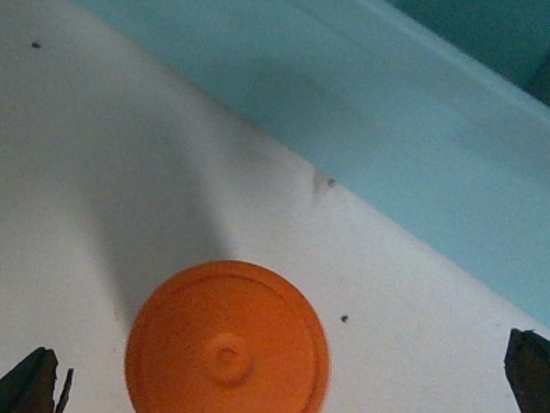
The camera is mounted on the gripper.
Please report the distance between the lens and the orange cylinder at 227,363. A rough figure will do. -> 0.12m
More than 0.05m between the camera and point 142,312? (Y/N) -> Y
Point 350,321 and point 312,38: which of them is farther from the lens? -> point 350,321
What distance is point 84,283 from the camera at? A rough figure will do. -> 0.20m
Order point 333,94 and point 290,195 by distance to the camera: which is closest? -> point 333,94
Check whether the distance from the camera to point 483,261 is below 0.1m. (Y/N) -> N
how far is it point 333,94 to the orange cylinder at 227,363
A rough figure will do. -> 0.09m
